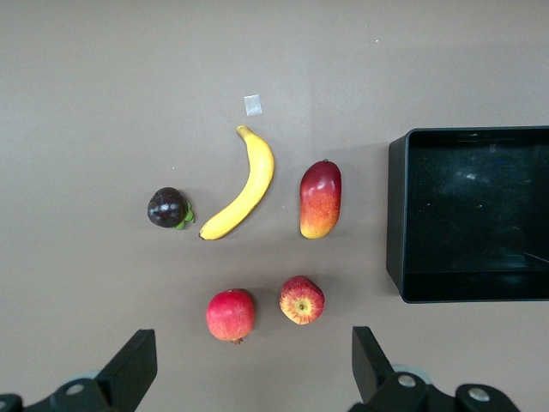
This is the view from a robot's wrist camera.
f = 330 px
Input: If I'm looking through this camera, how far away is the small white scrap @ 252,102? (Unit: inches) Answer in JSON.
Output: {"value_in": 20.6}
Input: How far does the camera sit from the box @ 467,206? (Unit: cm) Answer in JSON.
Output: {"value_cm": 54.1}
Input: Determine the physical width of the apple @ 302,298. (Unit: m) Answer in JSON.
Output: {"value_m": 0.071}
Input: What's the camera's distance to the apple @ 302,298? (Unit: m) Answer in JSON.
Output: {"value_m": 0.504}
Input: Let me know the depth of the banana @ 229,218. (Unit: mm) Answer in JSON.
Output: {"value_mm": 516}
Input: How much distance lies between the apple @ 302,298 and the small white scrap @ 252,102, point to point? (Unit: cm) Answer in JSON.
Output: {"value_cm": 31.3}
